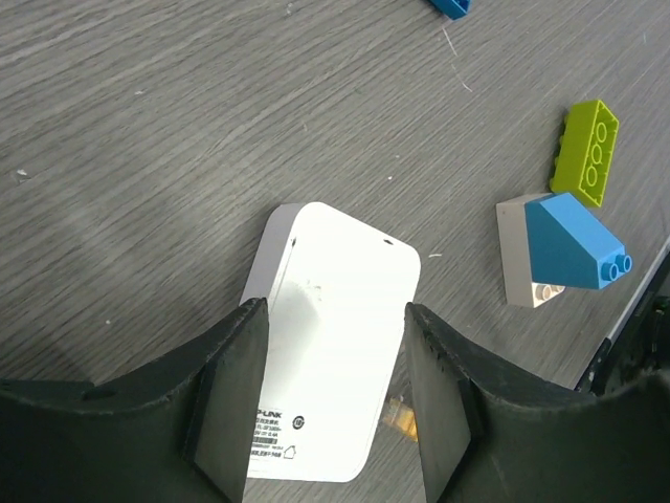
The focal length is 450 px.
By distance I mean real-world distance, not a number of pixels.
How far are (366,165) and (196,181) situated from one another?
8.1 cm

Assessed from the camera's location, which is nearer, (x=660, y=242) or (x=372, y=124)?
(x=372, y=124)

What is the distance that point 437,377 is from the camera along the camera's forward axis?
0.094m

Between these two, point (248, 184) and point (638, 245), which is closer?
point (248, 184)

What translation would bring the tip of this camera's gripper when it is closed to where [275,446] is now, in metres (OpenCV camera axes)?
(-0.022, 0.053, 0.016)

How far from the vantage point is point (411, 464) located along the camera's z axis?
23.9cm

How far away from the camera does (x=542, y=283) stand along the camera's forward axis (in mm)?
258

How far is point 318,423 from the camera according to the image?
0.576 ft

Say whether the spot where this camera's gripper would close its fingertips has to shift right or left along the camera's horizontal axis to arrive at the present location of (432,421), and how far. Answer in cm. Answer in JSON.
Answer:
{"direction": "right", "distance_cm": 2.2}

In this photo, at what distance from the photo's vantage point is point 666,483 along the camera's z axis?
1.32 inches

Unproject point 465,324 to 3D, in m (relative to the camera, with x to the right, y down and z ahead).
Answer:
(0.075, 0.042, 0.258)

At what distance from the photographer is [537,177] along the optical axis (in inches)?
11.56

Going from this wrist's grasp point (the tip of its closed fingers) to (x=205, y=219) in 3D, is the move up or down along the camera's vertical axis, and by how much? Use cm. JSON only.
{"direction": "up", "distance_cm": 3.1}

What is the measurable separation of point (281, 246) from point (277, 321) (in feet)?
0.089

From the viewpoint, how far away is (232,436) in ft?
0.329

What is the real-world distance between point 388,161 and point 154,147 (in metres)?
0.109

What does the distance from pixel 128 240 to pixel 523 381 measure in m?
0.131

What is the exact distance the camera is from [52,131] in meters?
0.140

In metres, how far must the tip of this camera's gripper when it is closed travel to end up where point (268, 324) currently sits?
0.026

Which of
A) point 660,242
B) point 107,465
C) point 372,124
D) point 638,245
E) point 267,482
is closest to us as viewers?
point 107,465

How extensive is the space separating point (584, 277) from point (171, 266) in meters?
0.203

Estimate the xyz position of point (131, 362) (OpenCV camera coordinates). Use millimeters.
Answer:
(-70, 38, 157)

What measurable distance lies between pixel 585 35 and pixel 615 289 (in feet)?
0.654

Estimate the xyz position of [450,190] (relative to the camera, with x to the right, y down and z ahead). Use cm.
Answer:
(6.3, -3.3, 24.6)

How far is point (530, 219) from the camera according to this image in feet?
0.831

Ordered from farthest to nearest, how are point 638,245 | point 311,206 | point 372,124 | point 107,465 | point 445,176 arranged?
point 638,245 > point 445,176 > point 372,124 > point 311,206 > point 107,465

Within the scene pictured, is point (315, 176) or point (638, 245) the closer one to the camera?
point (315, 176)
